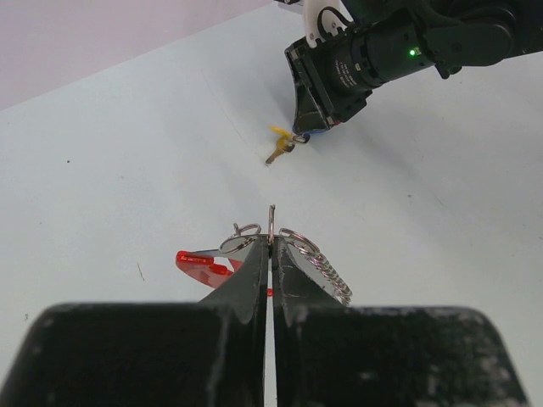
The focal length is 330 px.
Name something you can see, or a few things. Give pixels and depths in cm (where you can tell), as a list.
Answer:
- keyring [319,258]
- curved red plastic tag [198,263]: 17.5 cm

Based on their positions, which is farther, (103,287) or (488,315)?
(103,287)

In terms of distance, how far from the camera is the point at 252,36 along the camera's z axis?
22.33 inches

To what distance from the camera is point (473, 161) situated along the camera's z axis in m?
0.416

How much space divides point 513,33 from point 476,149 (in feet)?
0.778

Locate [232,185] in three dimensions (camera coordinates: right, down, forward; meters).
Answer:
(-0.054, -0.027, 0.436)

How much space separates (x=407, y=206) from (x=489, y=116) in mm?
186

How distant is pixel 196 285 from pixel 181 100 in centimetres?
29.5

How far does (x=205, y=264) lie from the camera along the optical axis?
175 mm

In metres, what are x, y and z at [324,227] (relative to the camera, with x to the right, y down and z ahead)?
(0.060, 0.026, 0.396)

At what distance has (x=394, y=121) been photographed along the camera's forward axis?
45.7 centimetres

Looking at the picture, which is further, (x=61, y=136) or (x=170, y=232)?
(x=61, y=136)

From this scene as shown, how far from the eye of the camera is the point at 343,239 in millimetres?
387

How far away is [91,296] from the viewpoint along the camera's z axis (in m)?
0.383

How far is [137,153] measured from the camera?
1.559 feet

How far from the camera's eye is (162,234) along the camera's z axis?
1.353 ft

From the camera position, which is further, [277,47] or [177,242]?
[277,47]

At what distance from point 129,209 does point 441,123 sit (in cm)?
43.5
